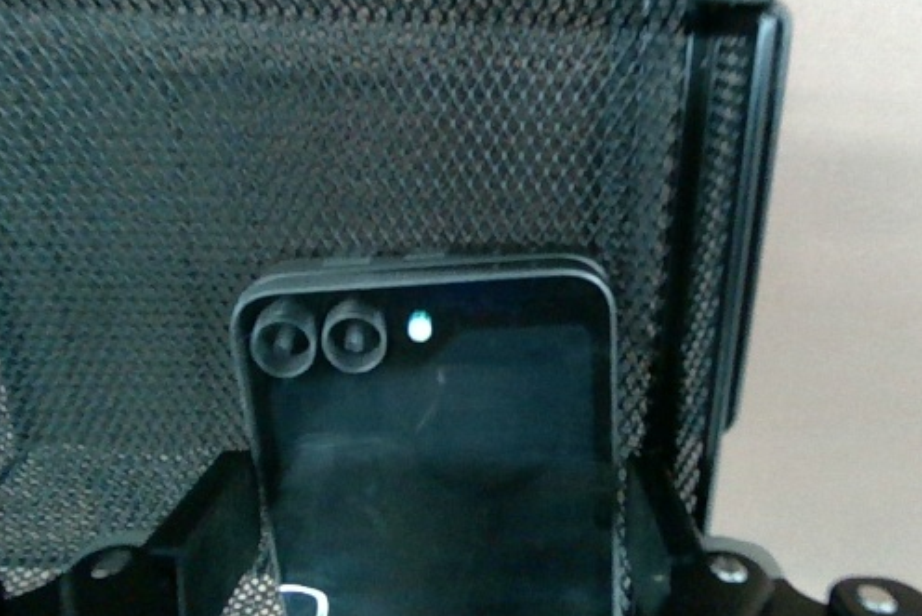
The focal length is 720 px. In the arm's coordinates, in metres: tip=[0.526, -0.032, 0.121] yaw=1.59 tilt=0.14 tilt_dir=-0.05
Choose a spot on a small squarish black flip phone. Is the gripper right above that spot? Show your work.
Small squarish black flip phone: pixel (432, 460)
Going straight down, the gripper lands at: (448, 480)
Error right in the picture ≈ -0.002 m
Error up in the picture ≈ 0.018 m
Picture right, in the arm's axes = (cos(yaw), sin(yaw)) = (cos(1.59), sin(1.59)) = (-0.019, 1.000)
Picture up, in the arm's axes = (-sin(yaw), cos(yaw)) = (-1.000, -0.019)
Move = error right * picture right + error up * picture up = -0.002 * (-0.019, 1.000) + 0.018 * (-1.000, -0.019) = (-0.018, -0.002) m
Target = tip + move = (0.526, -0.032) + (-0.018, -0.002) = (0.508, -0.034) m
Length of the move = sqrt((-0.018)^2 + (-0.002)^2) = 0.018 m
Lined up (within 0.02 m)? 0.018 < 0.02, so yes
